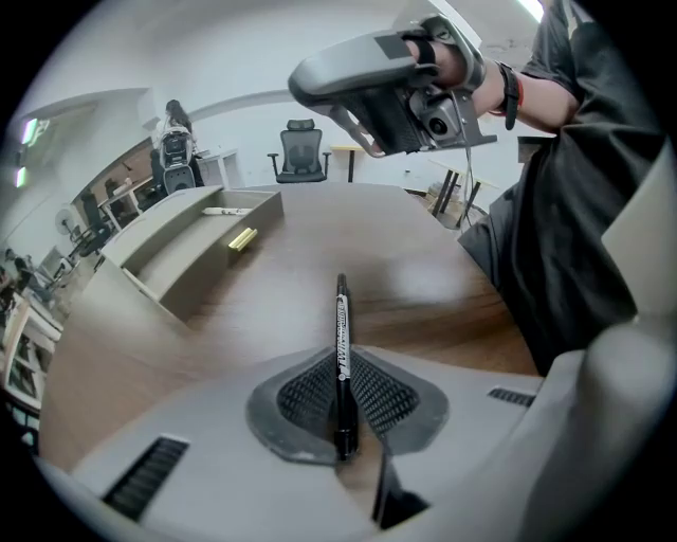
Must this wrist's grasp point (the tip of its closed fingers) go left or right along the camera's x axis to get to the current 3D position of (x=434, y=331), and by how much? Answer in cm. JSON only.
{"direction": "right", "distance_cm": 7.9}

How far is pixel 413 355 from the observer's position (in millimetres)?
115

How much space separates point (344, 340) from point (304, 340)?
0.038m

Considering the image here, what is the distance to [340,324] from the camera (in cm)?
12.7

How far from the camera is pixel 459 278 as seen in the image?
0.586 ft

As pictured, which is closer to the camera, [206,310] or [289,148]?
[206,310]

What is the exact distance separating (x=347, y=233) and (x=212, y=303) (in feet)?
0.633

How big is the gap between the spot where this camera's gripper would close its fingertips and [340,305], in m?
0.034

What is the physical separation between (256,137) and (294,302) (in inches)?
109.14

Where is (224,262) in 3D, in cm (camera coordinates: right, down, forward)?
(-13.5, -0.9, 16.5)

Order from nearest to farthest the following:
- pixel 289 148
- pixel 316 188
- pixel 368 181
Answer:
pixel 316 188 < pixel 289 148 < pixel 368 181

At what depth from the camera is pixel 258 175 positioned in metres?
2.174

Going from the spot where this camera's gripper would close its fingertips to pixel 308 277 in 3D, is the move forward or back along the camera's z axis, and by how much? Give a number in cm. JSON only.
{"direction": "forward", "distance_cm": 5.9}

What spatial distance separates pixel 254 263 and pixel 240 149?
9.149 feet

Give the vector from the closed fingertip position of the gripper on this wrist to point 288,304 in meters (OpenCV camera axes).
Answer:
(-0.056, -0.021, 0.035)

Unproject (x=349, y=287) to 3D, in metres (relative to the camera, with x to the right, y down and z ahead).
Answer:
(0.010, 0.018, 0.163)

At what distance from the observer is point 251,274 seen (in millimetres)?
166

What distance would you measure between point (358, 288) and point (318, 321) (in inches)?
2.07

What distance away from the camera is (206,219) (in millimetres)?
239

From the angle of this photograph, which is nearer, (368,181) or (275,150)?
(275,150)

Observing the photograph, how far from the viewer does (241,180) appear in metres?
2.155

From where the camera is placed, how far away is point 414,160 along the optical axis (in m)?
2.196

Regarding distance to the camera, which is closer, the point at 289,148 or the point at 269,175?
the point at 289,148

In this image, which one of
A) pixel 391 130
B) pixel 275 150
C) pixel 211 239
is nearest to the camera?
pixel 391 130

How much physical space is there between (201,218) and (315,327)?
302 millimetres

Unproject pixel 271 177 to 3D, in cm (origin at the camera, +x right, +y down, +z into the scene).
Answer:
(-109.5, -148.4, 224.4)

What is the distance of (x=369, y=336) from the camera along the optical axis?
0.127 metres
